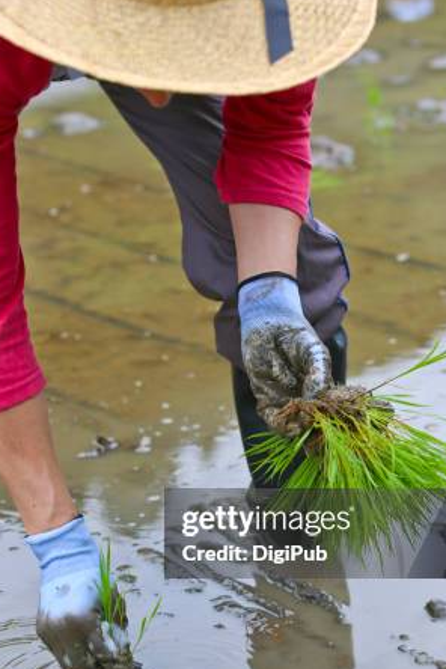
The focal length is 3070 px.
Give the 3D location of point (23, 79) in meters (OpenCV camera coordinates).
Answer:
(-0.28, -0.36, 4.36)

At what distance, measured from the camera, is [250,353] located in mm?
4933

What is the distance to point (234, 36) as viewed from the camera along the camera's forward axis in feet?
13.1

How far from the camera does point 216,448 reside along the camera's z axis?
6333 millimetres

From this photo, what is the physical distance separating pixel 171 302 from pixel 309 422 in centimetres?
273

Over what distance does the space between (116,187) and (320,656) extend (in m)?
3.90

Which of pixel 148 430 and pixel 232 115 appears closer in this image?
pixel 232 115

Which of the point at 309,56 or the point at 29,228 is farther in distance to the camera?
the point at 29,228

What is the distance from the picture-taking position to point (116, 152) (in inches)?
368

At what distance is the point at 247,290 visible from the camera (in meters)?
5.01

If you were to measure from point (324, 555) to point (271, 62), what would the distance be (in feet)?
5.79

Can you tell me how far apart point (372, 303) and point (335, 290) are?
1999 millimetres

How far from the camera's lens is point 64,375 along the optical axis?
22.8ft

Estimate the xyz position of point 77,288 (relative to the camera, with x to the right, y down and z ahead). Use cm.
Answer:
(-37, -12, 772)

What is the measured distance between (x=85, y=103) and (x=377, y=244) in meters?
2.42

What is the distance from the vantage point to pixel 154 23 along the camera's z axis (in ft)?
13.0

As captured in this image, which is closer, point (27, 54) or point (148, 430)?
point (27, 54)

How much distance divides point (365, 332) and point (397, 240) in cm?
90

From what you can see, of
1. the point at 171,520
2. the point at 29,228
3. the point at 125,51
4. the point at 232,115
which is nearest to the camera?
the point at 125,51

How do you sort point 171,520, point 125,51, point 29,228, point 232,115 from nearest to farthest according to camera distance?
point 125,51 < point 232,115 < point 171,520 < point 29,228

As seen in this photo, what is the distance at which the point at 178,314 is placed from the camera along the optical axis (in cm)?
741

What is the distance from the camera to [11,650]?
517 centimetres

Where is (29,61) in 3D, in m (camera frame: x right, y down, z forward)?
(-0.27, -0.39, 4.34)
